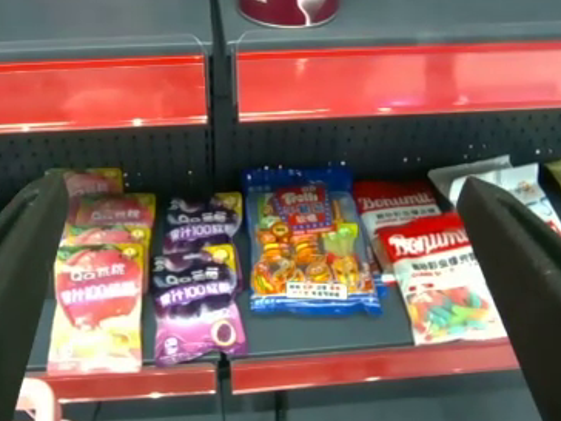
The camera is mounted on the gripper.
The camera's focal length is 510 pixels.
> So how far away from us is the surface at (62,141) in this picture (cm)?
73.1
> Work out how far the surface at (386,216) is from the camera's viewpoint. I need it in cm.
75.1
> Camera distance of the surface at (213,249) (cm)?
70.1
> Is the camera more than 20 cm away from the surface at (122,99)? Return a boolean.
True
